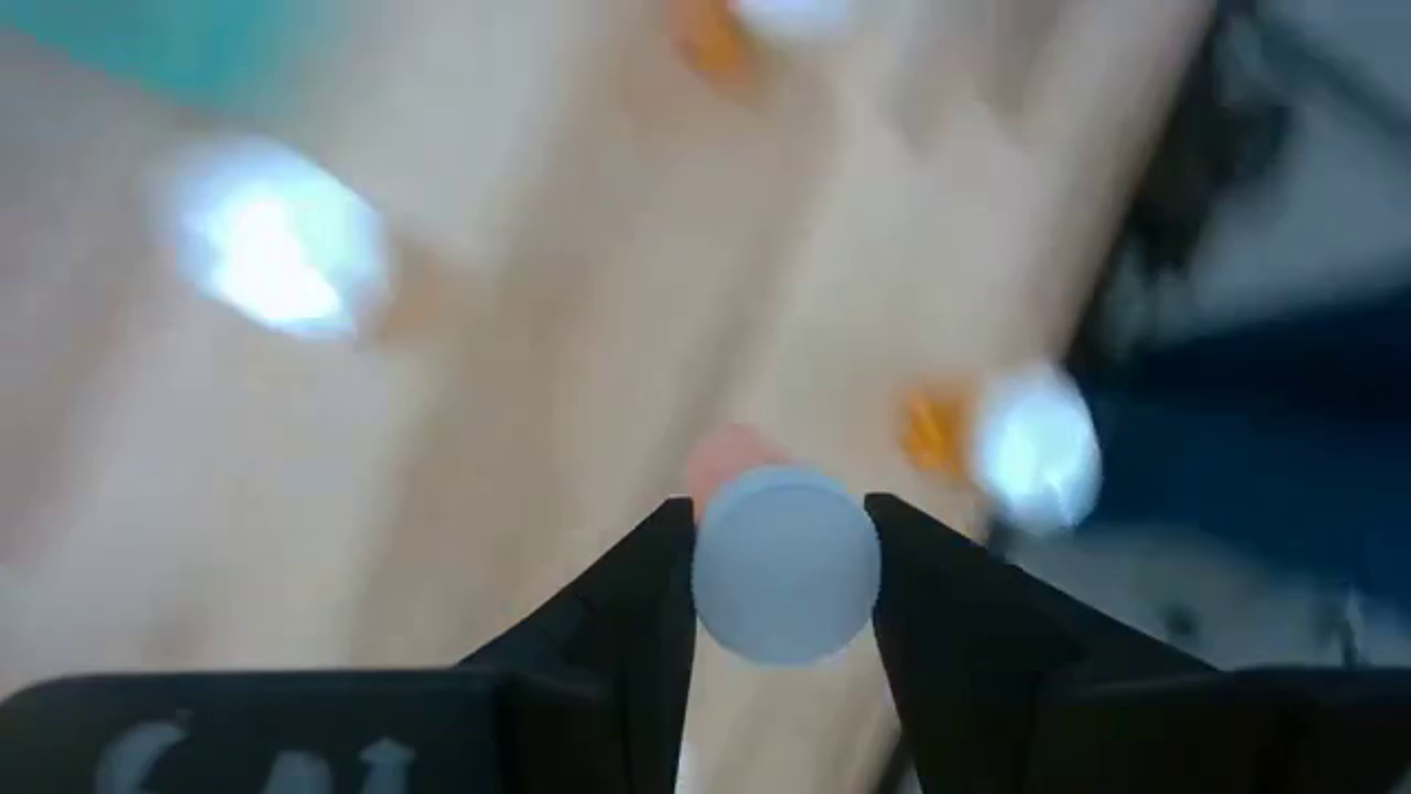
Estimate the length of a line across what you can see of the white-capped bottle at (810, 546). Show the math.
True size ≈ 2.3 cm
Edges: (695, 546), (878, 546)
Size in pixels = 878 - 695 = 183 px
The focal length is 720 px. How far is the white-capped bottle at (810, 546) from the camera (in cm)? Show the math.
Distance from the camera = focal length · true size / size in pixels = 720 · 2.3 / 183 = 9.0 cm
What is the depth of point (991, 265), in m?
0.310
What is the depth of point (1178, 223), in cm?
29.1
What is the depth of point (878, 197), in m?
0.297
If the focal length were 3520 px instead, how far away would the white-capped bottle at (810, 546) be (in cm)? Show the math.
Distance from the camera = focal length · true size / size in pixels = 3520 · 2.3 / 183 = 44.2 cm
